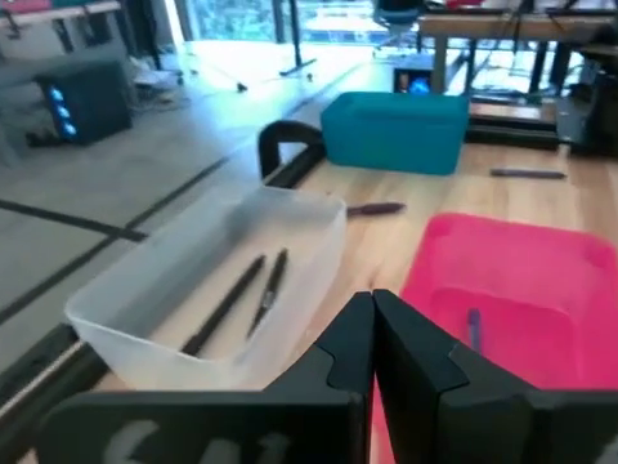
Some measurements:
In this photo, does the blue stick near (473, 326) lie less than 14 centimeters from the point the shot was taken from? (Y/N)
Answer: N
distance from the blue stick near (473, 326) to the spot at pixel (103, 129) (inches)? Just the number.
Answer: 132.2
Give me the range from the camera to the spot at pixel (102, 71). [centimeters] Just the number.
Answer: 299.9
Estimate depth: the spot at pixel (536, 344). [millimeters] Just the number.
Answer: 289
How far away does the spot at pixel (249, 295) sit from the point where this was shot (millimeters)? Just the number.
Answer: 352
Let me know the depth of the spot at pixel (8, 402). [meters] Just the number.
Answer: 0.261
